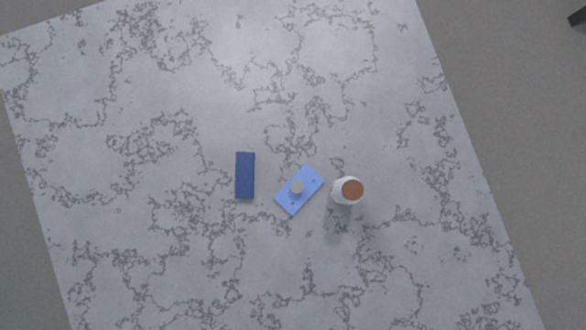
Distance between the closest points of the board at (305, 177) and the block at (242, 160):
3 cm
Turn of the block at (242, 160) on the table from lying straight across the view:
89 deg
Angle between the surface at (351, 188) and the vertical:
90 deg
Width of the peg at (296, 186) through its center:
2 cm
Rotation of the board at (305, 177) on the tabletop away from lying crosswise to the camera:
47 deg
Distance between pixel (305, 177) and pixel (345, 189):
13 cm
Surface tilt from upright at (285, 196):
90 deg
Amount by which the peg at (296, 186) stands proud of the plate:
2 cm
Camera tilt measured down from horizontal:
85 deg
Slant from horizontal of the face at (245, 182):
0 deg
